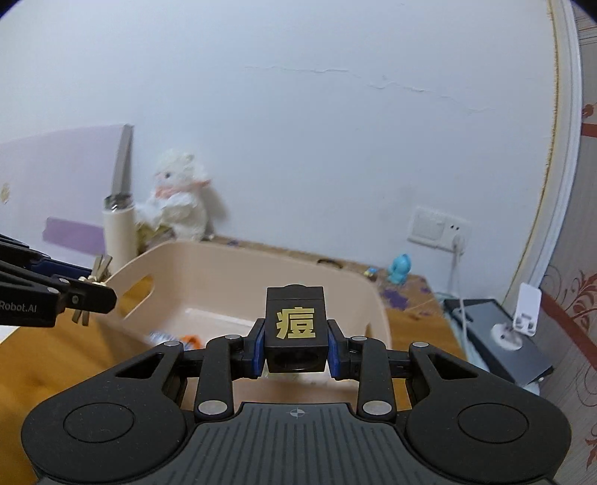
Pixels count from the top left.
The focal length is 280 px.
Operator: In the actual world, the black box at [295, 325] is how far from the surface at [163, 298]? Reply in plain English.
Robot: About 0.312 meters.
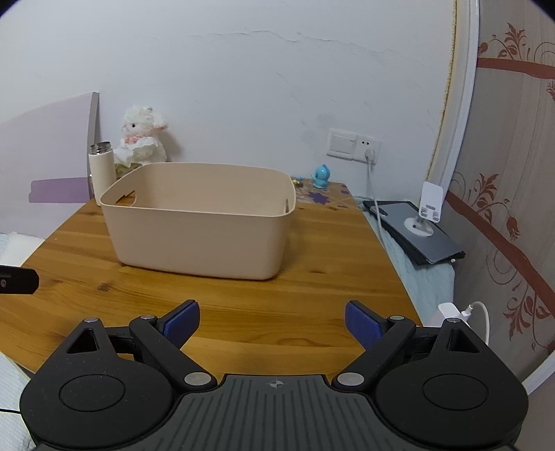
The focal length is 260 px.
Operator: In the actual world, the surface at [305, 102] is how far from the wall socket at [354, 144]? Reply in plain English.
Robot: About 0.203 meters.
